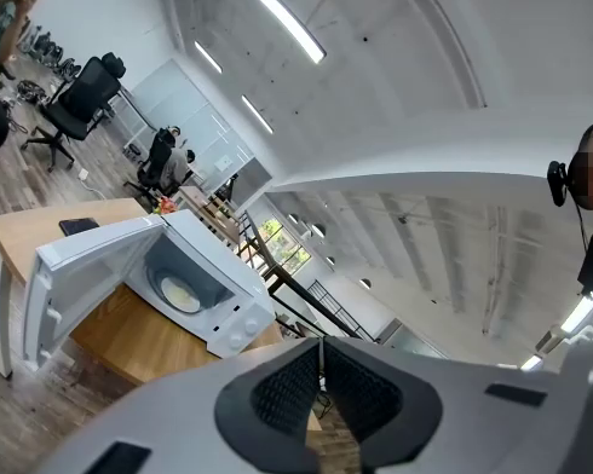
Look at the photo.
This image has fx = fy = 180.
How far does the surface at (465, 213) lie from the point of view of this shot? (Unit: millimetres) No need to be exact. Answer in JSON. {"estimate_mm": 2104}
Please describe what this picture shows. A tilted view from above a gripper shows an open white microwave on a wooden table in a large office-like room with desk chairs, a person seated in the background and a high white ceiling.
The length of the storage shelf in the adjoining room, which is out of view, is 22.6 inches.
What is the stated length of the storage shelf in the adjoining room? 22.6 inches
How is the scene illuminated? The scene is brightly lit by long ceiling lights, with some daylight entering through a window.
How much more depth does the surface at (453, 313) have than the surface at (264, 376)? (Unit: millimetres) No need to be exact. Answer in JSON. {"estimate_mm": 3750}
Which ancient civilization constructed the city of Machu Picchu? Machu Picchu was constructed by the Inca civilization.
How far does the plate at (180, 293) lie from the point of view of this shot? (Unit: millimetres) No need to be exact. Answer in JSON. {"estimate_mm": 566}
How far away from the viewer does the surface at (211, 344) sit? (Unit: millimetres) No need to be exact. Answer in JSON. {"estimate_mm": 516}
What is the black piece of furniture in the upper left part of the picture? An office chair
